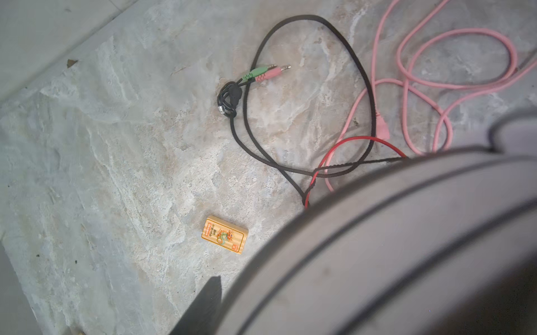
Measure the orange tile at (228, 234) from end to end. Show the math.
True size ~ 6.0 cm
Endpoints: (204, 225), (245, 242)
Size in pixels = sqrt((245 - 204)**2 + (242 - 225)**2) = 44 px
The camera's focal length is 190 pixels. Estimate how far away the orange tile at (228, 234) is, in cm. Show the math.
Depth = focal length * true size / size in pixels = 190 * 6.0 / 44 = 25.9 cm
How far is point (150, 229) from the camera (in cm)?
28.4
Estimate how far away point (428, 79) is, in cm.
22.5
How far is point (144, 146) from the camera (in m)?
0.279
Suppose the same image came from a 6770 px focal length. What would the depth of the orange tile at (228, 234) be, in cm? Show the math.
Depth = focal length * true size / size in pixels = 6770 * 6.0 / 44 = 923.2 cm
